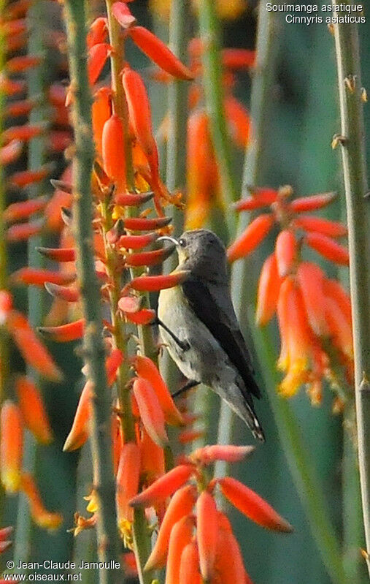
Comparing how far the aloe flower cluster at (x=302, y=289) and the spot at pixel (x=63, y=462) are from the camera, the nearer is the aloe flower cluster at (x=302, y=289).
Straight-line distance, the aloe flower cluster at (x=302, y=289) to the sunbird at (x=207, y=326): 9.9 centimetres.
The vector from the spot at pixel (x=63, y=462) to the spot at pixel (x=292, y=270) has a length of 15.1 centimetres.
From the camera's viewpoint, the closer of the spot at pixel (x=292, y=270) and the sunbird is the spot at pixel (x=292, y=270).
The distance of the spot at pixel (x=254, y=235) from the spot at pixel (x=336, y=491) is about 17.2 centimetres.
